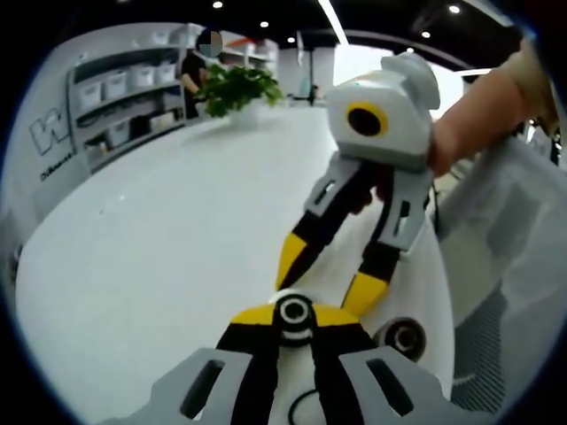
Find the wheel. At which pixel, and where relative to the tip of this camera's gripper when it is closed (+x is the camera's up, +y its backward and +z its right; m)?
[294, 312], offset (-0.008, -0.004, -0.001)

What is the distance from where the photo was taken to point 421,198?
0.106 metres

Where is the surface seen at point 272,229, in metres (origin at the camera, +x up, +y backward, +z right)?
(-0.014, -0.217, -0.021)

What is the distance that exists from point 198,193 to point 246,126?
1.758ft

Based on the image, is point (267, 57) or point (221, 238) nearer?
point (221, 238)

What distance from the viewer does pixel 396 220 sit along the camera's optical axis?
111mm

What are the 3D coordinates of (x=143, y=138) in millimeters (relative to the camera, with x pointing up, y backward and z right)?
(876, -1481, -1627)

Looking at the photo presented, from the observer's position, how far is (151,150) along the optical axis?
2.010 feet

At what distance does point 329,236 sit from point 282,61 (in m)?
5.101

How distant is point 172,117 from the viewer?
184.9 centimetres

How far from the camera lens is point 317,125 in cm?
75.9

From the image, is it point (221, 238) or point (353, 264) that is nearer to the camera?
point (353, 264)

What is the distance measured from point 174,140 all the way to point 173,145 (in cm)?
11.2

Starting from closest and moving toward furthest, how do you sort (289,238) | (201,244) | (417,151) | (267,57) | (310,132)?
(417,151) → (289,238) → (201,244) → (310,132) → (267,57)

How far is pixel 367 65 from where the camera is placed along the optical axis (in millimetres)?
3237

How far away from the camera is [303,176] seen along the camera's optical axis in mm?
328

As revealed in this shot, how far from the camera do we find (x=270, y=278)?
0.164 meters

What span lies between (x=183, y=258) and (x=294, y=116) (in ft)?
3.474
